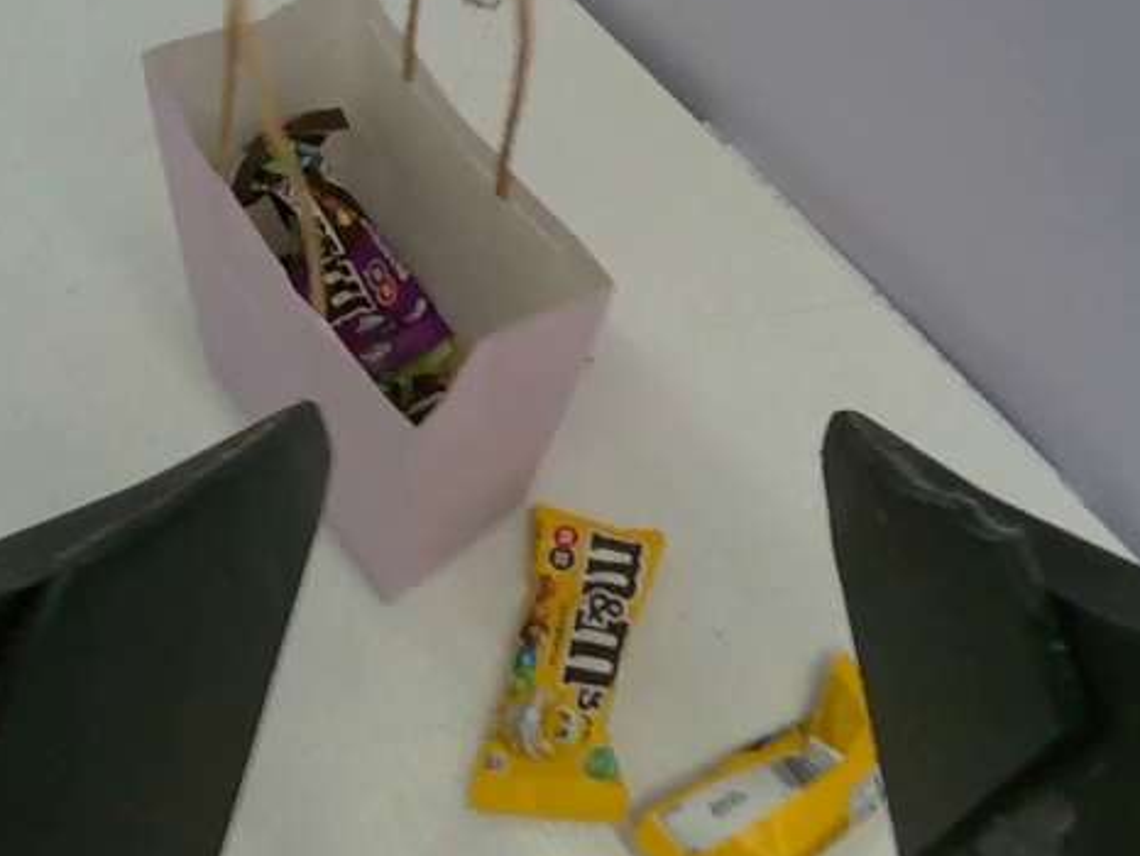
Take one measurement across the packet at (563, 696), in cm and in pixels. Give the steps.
True size ≈ 12.7 cm
Opposite edges: (547, 816), (588, 518)
Size in the image = √((588 − 547)² + (816 − 518)²) = 301 px
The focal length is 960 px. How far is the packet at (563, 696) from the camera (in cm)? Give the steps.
Distance from the camera = focal length × true size / size in the image = 960 × 12.7 / 301 = 40.5 cm
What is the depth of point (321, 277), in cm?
37.4
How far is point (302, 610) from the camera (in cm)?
42.0
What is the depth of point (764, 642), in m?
0.46
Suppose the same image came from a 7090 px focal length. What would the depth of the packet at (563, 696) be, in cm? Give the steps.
Distance from the camera = focal length × true size / size in the image = 7090 × 12.7 / 301 = 299.1 cm
